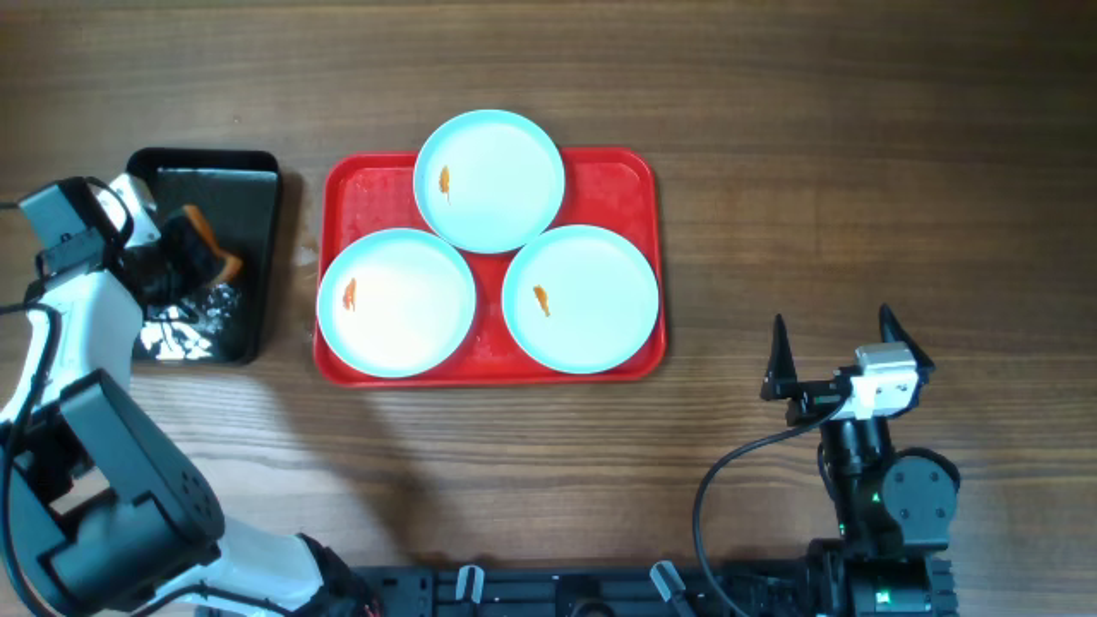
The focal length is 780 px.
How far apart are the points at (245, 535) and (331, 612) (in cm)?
18.2
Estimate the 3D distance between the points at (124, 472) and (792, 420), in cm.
54.2
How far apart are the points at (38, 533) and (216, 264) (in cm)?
39.4
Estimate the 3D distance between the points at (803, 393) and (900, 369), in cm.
10.4
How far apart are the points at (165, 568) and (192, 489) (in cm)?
4.7
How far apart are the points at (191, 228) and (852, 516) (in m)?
0.675
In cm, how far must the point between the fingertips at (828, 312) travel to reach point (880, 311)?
4.8
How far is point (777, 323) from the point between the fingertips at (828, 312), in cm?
5.4
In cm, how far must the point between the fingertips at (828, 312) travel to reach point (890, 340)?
6.2
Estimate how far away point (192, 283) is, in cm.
79.4
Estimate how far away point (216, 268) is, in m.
0.789
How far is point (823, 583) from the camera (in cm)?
66.2
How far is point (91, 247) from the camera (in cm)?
66.5
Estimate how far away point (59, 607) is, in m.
0.441
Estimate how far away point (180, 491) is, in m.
0.458
